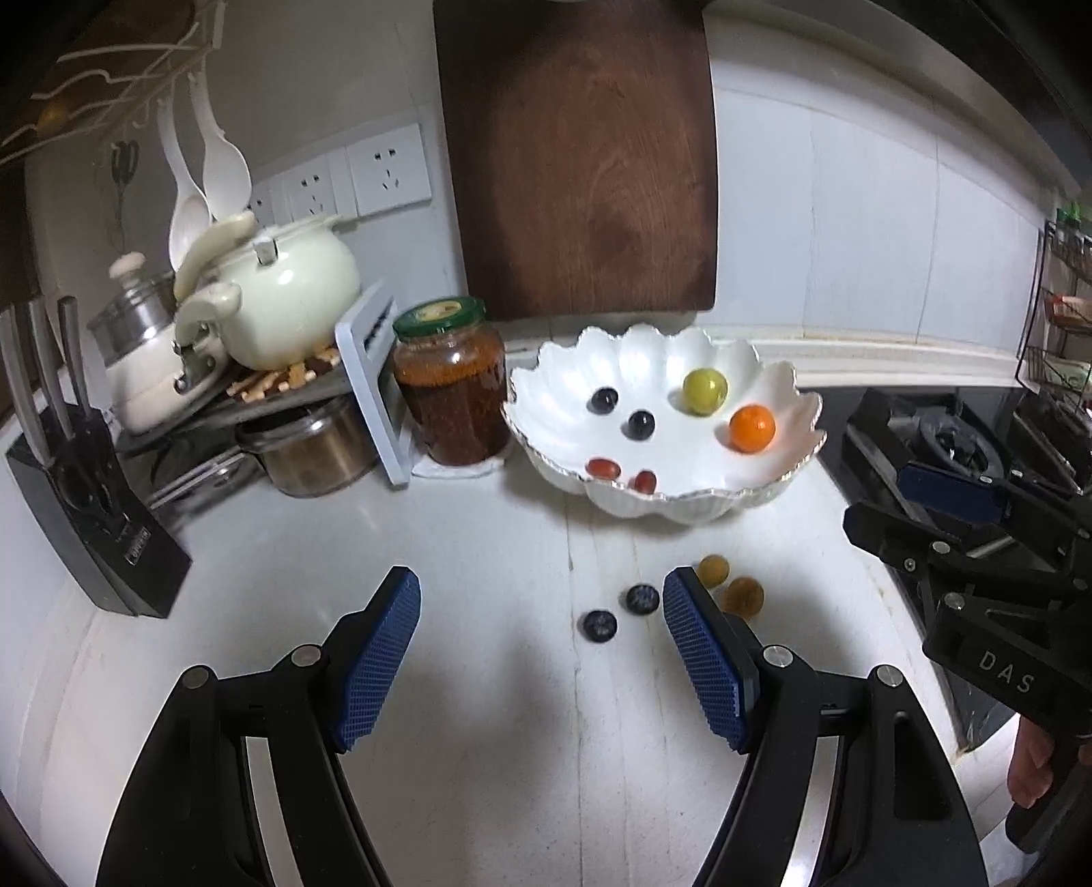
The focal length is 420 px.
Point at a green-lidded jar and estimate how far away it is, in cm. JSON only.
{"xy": [449, 355], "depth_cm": 33.0}
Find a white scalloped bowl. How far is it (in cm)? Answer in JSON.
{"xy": [703, 478], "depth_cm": 34.2}
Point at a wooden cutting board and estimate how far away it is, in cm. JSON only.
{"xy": [578, 112], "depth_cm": 29.4}
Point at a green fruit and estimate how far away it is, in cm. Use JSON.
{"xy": [703, 386], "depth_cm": 38.9}
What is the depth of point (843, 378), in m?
0.463
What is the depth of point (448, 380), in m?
0.333
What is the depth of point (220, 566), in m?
0.326
